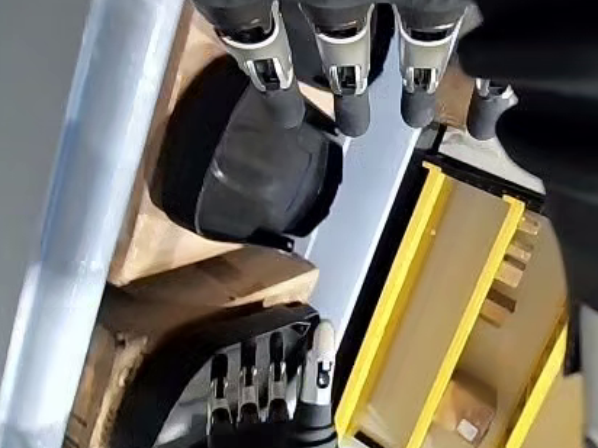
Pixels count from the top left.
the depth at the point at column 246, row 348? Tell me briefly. Close to 14.4 inches.
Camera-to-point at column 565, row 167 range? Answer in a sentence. Its depth is about 2.2 inches.
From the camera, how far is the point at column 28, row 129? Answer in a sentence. It's roughly 8.9 inches from the lens.
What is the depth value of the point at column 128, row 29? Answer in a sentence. The point at column 128, row 29 sits about 7.2 inches away.
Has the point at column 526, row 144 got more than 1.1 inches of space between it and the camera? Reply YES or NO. YES.
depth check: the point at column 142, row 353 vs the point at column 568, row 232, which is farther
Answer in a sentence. The point at column 142, row 353 is farther.
